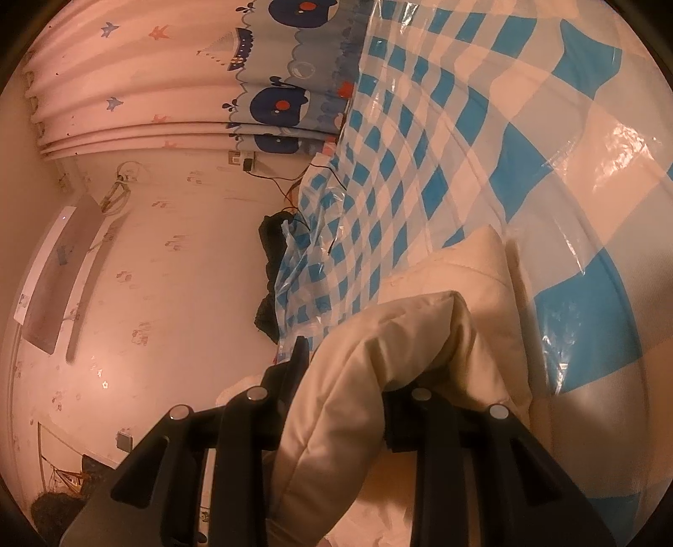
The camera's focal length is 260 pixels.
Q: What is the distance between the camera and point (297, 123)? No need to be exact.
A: Roughly 88 cm from the viewpoint.
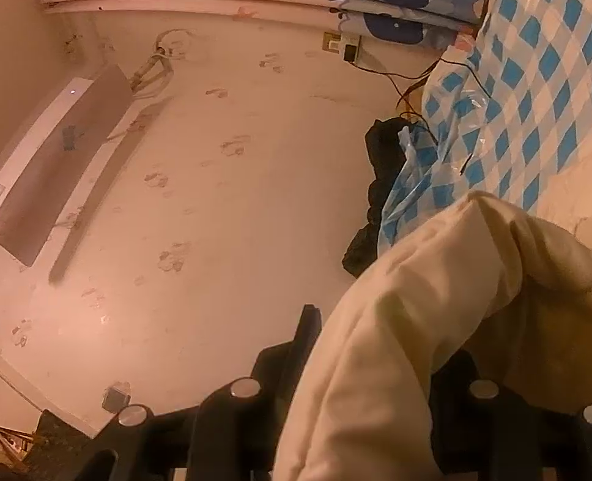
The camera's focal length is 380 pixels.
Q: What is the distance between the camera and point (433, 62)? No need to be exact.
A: Roughly 121 cm from the viewpoint.
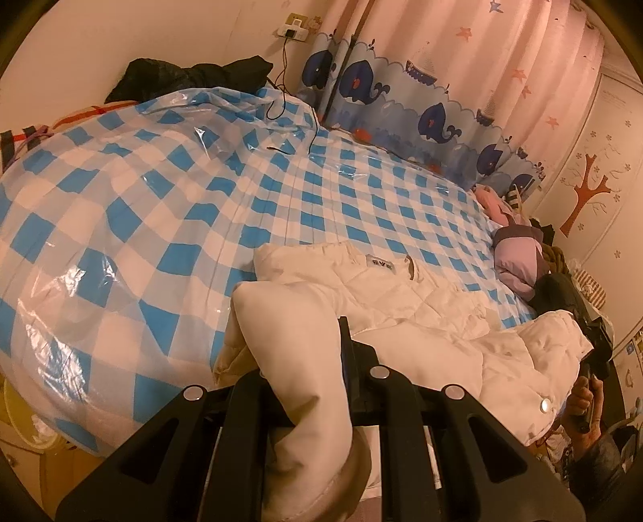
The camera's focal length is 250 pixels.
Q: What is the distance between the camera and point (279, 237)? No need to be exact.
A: Roughly 46 cm from the viewpoint.
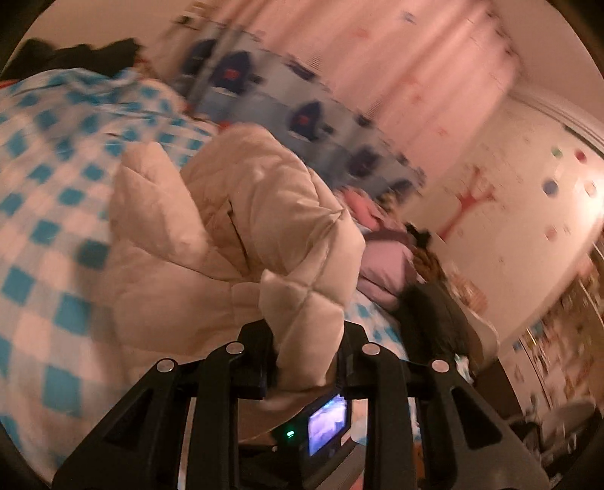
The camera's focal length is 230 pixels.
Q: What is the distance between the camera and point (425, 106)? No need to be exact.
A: Roughly 107 cm from the viewpoint.
